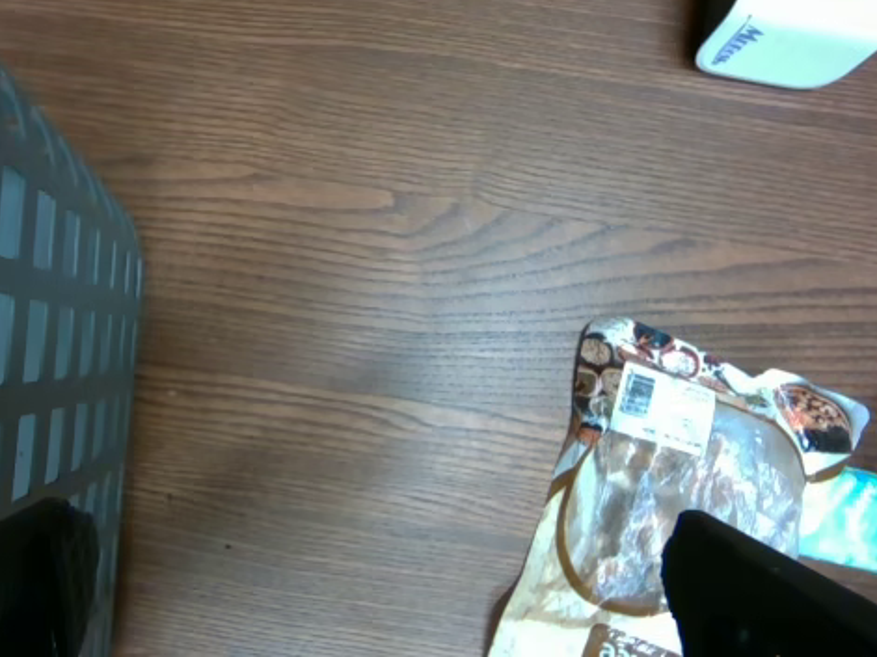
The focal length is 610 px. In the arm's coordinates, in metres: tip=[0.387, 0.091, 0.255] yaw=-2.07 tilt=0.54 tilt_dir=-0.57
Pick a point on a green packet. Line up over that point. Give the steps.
Green packet: at (859, 505)
Spot straight below the gripper: (354, 417)
Offset right in the picture ≈ 0.285 m
Offset up in the picture ≈ -0.047 m
Picture right, in the arm's axes = (cos(yaw), sin(yaw)) = (cos(-2.07), sin(-2.07)) = (-0.479, -0.878)
Picture up, in the arm's axes = (-sin(yaw), cos(yaw)) = (0.878, -0.479)
Move = offset right · picture right + offset up · picture up = 0.285 · (-0.479, -0.878) + (-0.047) · (0.878, -0.479) = (-0.178, -0.228) m
Goal = tip + move = (0.387, 0.091) + (-0.178, -0.228) = (0.209, -0.137) m
Distance to move = √((-0.178)² + (-0.228)²) = 0.289 m
Lined up already (within 0.02 m)? 0.289 ≥ 0.02, so no
